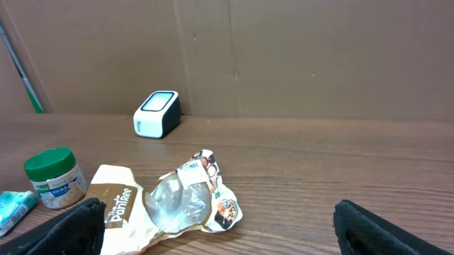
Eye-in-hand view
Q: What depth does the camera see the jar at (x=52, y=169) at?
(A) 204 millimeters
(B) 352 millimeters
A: B
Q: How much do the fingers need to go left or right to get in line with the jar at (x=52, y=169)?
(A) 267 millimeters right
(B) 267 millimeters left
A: B
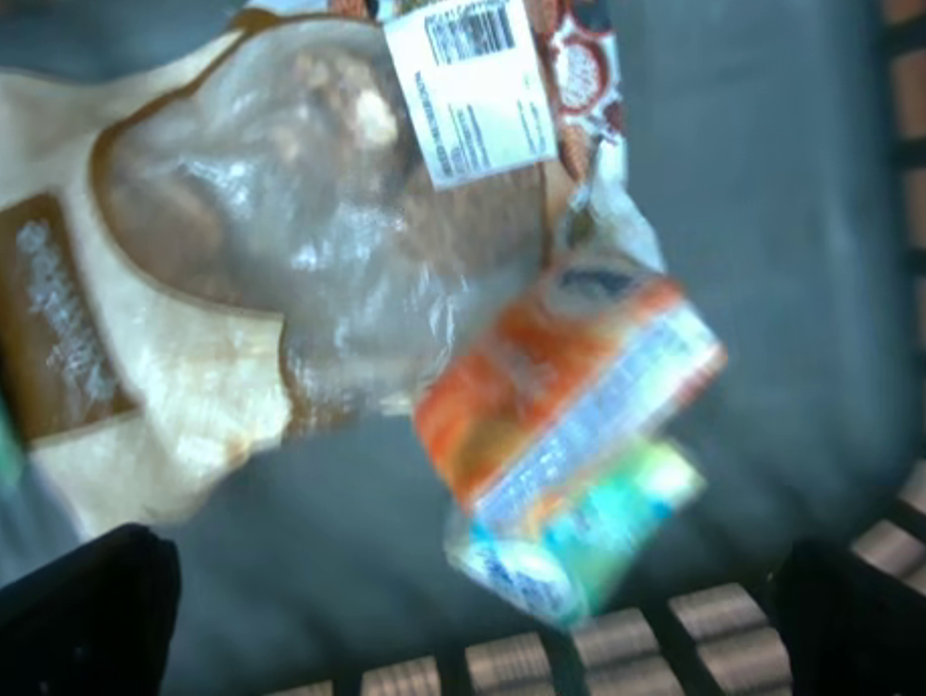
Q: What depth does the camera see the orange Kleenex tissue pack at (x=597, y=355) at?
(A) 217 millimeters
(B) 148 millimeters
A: B
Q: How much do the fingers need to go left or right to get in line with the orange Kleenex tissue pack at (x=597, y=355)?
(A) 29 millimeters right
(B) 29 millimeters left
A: A
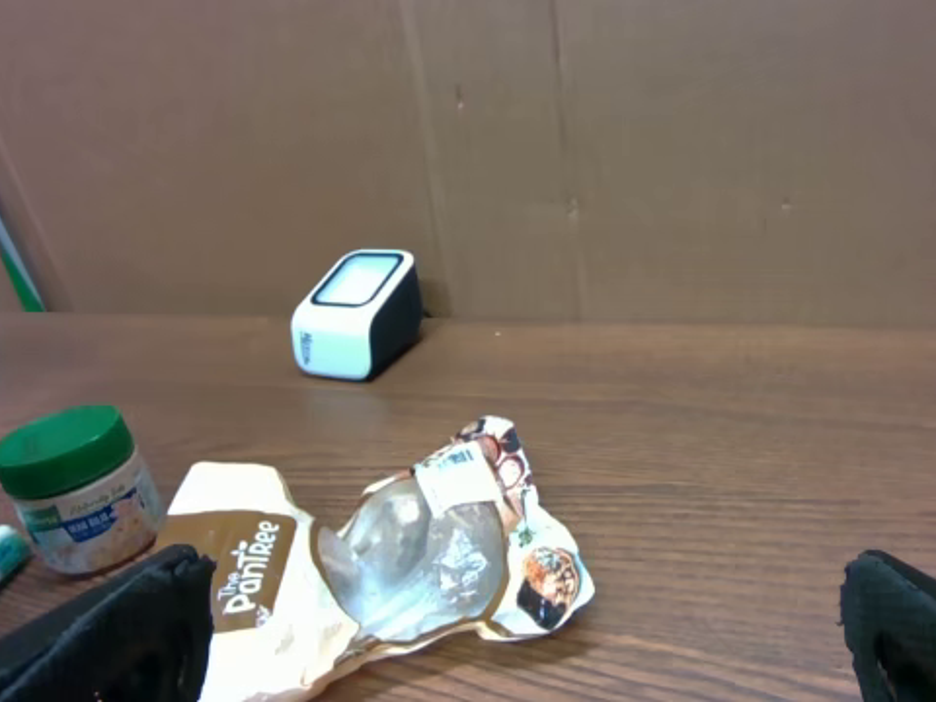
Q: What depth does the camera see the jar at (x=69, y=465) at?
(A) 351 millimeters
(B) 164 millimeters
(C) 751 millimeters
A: A
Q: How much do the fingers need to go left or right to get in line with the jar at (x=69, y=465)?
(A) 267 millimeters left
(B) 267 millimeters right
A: A
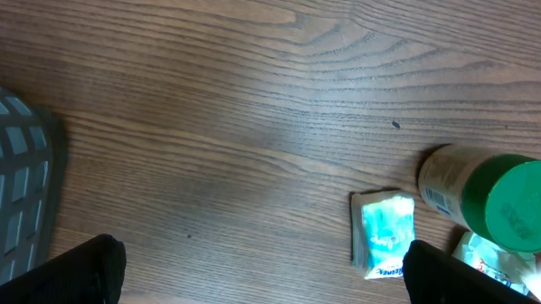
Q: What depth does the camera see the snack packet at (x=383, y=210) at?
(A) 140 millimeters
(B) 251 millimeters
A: B
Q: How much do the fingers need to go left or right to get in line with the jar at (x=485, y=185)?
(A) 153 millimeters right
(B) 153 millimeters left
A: A
